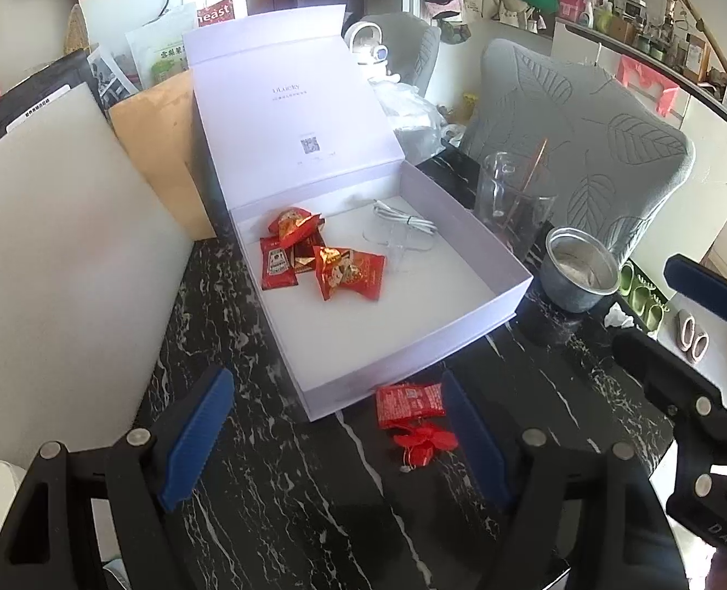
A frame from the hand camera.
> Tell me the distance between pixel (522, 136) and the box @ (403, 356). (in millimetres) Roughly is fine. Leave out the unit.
509
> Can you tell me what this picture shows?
An open white box with red-wrapped items and a white cable inside sits on a black marbled table, with gripper fingers in the foreground and patterned grey chairs behind.
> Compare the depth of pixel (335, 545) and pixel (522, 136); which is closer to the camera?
pixel (335, 545)
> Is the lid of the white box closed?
No, it's open.
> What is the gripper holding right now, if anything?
Nothing that can be seen.
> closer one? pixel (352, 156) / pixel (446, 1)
pixel (352, 156)
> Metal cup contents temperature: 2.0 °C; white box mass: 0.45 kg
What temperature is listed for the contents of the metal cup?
The contents of the metal cup are listed at 2.0 °C.
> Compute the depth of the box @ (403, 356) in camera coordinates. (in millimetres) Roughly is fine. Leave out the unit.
249
